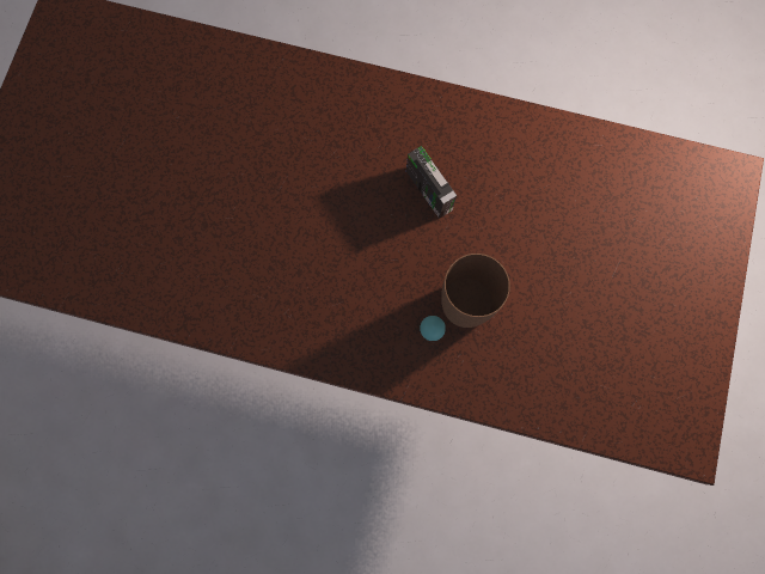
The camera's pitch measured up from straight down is 13 deg.
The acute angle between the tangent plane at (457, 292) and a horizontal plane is 0 deg.
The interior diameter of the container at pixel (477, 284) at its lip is 0.09 m.
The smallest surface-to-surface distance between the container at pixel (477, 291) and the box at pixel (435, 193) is 0.10 m.
